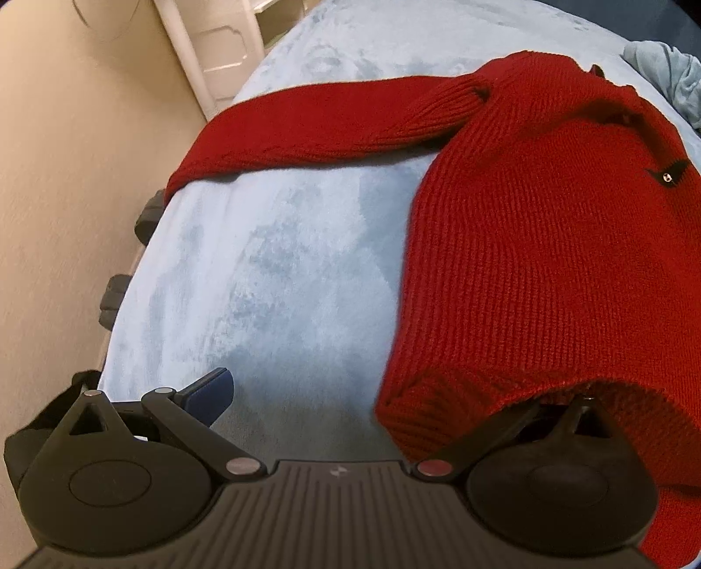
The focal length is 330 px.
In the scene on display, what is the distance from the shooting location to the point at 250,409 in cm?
15.7

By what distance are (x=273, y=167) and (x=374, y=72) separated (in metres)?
0.184

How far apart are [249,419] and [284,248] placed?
10.2 cm

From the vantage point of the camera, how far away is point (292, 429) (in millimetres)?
152

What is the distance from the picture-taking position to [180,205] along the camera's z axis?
229 mm

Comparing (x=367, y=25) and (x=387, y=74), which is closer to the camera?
(x=387, y=74)

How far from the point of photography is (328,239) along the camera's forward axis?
0.198m

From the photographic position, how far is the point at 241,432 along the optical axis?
0.152 meters

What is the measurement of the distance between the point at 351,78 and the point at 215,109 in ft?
1.741

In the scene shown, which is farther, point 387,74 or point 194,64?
point 194,64

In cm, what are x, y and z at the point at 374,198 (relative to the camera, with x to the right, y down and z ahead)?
(2.3, -6.5, 20.9)

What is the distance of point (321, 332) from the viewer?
0.566 feet

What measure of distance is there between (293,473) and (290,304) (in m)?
0.127

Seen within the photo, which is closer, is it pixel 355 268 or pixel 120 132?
pixel 355 268

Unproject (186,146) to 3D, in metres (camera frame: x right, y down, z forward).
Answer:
(-0.457, -0.447, 0.828)

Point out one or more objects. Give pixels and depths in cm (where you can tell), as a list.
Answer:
- red sweater [539,262]
- bed [280,272]: 19.1 cm

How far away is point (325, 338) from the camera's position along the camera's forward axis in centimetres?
17.1

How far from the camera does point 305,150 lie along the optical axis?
226 millimetres
